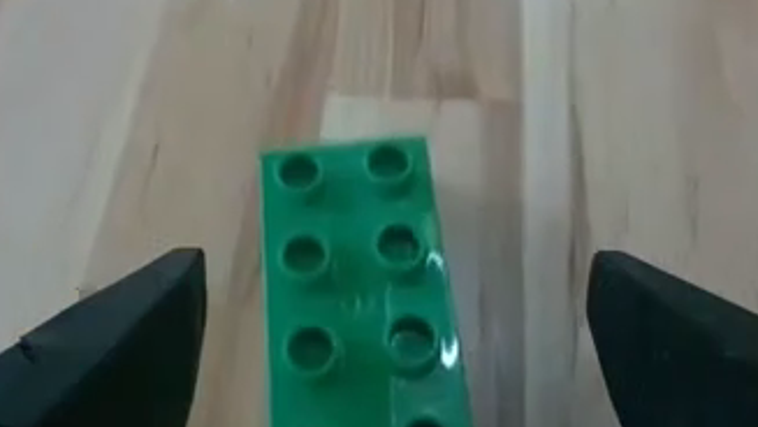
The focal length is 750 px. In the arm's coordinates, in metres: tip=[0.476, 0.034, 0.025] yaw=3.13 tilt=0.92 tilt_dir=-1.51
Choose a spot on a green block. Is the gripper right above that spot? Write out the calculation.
Green block: at (372, 418)
Spot straight below the gripper: (415, 318)
Error right in the picture ≈ -0.008 m
Error up in the picture ≈ -0.015 m
Picture right, in the arm's axes = (cos(yaw), sin(yaw)) = (cos(3.13), sin(3.13)) = (-1.000, 0.012)
Picture up, in the arm's axes = (-sin(yaw), cos(yaw)) = (-0.012, -1.000)
Move = error right × picture right + error up × picture up = -0.008 × (-1.000, 0.012) + (-0.015) × (-0.012, -1.000) = (0.008, 0.015) m
Goal = tip + move = (0.476, 0.034) + (0.008, 0.015) = (0.484, 0.049) m
Distance to move = √(0.008² + 0.015²) = 0.017 m
Lined up (within 0.02 m)? 0.017 < 0.02, so yes
